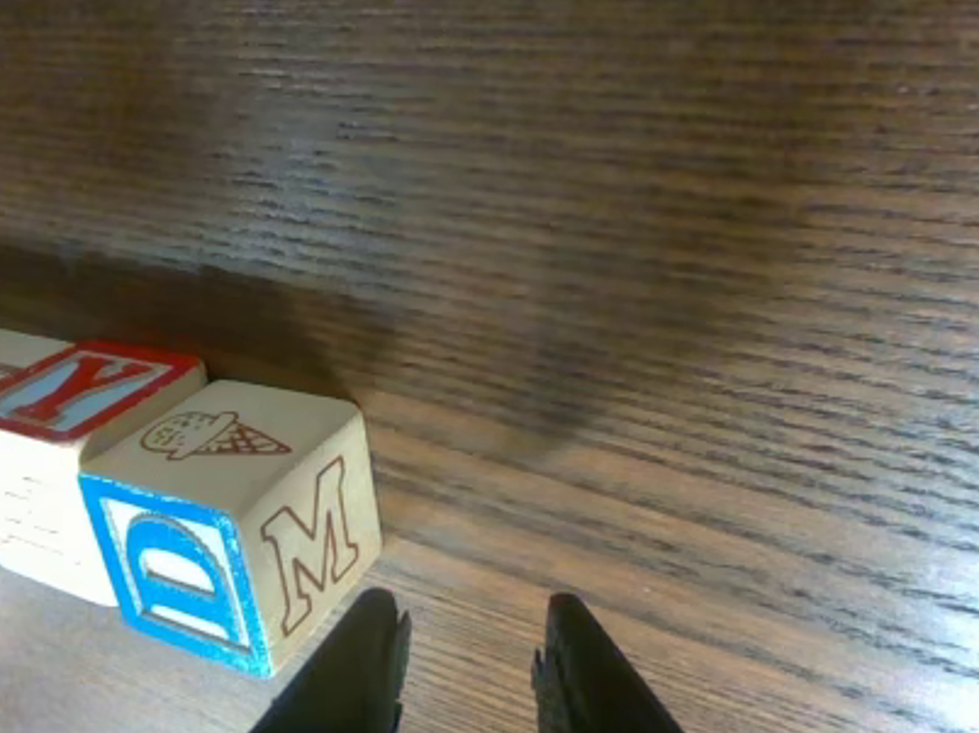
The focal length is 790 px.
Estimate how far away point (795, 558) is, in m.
0.104
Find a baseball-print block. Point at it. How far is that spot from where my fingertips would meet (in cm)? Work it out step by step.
Where the fingertips would meet: at (463, 631), depth ≈ 9.5 cm
Baseball-print block: at (232, 493), depth ≈ 10.4 cm
Forward = object depth - fingertip depth = 10.4 - 9.5 = 0.9 cm
Right of the fingertips ≈ -3.0 cm
Down from the fingertips ≈ -1.5 cm
Straight-line distance = √(forward² + right² + down²) = √(0.9² + (-3.0)² + (-1.5)²) = 3.5 cm
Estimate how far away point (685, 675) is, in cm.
12.0
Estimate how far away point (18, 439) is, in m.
0.116
